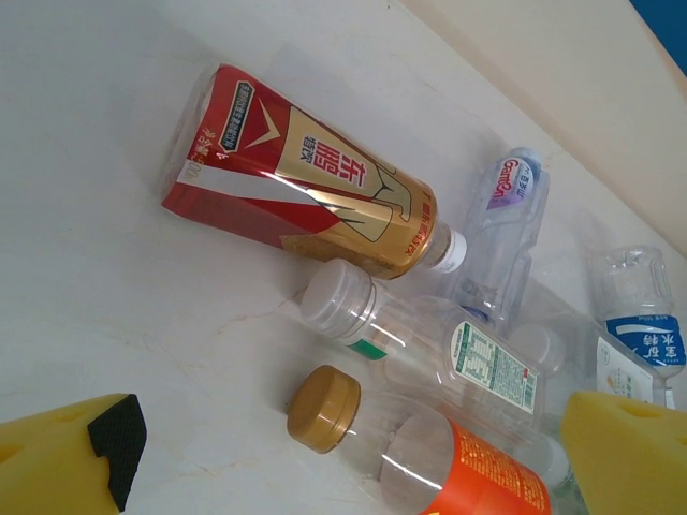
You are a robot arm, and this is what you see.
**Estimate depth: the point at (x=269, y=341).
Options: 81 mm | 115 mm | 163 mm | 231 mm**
231 mm

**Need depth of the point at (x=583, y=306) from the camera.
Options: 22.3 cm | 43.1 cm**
43.1 cm

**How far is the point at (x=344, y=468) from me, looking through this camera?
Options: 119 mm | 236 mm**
236 mm

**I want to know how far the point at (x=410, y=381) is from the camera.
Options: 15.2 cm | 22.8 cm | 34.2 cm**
22.8 cm

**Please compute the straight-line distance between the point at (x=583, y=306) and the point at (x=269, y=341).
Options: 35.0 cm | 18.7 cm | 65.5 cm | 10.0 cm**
35.0 cm

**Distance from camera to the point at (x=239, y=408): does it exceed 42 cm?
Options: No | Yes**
No

